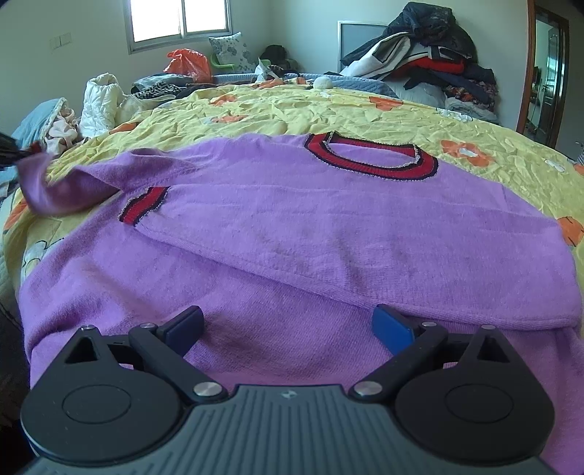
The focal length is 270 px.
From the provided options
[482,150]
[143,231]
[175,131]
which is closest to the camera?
[143,231]

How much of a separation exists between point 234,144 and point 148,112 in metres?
0.490

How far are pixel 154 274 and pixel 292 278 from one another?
0.101 m

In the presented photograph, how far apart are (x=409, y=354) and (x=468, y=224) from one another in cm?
18.6

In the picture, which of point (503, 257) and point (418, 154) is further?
point (418, 154)

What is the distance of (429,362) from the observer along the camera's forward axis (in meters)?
0.069

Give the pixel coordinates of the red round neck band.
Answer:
(372,157)

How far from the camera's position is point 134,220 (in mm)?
231

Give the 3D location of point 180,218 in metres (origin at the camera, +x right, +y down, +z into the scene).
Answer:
(-0.099, -0.024, 0.234)

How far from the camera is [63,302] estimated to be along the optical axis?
0.141 metres

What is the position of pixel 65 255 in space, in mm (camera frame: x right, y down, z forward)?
(-217, 11, 198)

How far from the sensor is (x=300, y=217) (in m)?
0.219

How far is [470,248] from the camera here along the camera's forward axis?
17.9 cm

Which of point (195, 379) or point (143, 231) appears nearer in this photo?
point (195, 379)

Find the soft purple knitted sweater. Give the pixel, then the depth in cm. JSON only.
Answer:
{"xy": [329, 234], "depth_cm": 20.2}

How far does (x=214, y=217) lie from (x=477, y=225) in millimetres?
232

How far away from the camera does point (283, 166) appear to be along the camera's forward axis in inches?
11.61

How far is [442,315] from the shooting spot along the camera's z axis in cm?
13.8

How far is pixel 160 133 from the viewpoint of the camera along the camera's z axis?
465mm
